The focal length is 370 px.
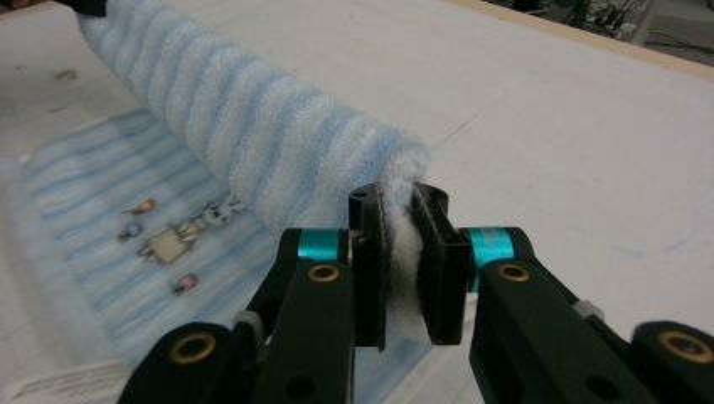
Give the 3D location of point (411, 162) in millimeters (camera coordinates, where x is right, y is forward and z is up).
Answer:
(14, 95, 10)

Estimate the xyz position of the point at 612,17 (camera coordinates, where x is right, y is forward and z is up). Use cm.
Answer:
(117.7, 167.2, 84.7)

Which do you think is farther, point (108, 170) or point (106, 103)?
point (106, 103)

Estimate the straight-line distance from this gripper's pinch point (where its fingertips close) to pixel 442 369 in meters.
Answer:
0.075

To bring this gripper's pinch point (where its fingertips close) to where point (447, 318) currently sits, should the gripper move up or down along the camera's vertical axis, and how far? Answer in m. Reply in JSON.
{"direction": "down", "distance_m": 0.018}

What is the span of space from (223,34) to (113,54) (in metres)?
0.169

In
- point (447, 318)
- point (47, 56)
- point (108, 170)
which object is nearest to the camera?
point (447, 318)

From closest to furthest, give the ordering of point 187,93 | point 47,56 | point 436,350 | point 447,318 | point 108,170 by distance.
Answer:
point 447,318 → point 436,350 → point 187,93 → point 108,170 → point 47,56

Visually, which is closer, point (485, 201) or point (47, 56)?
point (485, 201)

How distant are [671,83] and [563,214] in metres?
0.177

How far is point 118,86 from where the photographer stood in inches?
11.75

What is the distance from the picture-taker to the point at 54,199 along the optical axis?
21.6cm

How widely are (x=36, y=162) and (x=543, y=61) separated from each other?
382mm

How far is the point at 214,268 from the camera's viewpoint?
18.1 centimetres

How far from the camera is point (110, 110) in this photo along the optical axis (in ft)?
0.905

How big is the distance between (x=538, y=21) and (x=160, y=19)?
33.7 centimetres

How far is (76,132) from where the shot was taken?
0.848 ft

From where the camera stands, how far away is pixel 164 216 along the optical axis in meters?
0.205

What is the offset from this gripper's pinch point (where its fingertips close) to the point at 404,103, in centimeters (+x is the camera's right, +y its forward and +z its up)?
(2.7, 15.6, 7.9)

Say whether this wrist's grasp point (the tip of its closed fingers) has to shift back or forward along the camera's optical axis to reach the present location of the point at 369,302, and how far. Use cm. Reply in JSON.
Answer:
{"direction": "back", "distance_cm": 3.5}

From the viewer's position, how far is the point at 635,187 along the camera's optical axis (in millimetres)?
207

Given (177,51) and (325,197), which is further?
(177,51)

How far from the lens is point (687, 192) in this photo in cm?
20.3

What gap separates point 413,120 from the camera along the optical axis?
25.5 cm

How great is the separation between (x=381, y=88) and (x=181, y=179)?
0.520ft

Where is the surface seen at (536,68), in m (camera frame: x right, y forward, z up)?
(0.146, 0.295, 0.108)

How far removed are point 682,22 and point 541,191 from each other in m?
2.220
